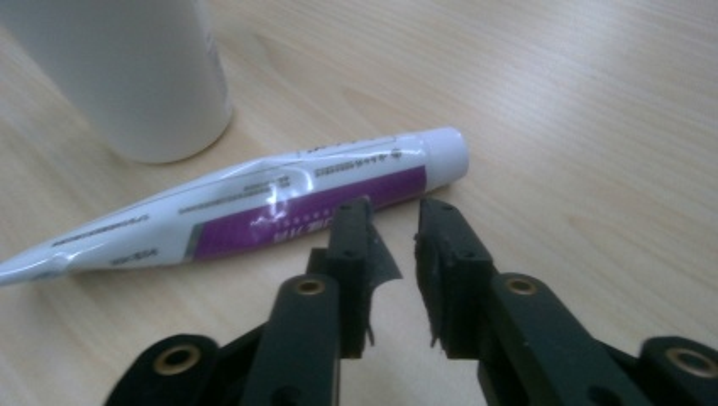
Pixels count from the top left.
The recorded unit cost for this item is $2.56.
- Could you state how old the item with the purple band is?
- Its age cannot be determined from the photograph.
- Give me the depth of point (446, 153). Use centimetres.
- I'd say 16.6 centimeters.
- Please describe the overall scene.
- A white tube with a purple band and printed text lies on its side, with part of a white, rounded container standing behind it. The two dark jaws of a gripper extend into view from the bottom of the image.
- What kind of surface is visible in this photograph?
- A light wood-grain surface.
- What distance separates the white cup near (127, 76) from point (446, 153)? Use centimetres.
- Roughly 13.5 centimeters.
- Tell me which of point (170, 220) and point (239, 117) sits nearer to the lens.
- Point (170, 220) is nearer.
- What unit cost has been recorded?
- $2.56.
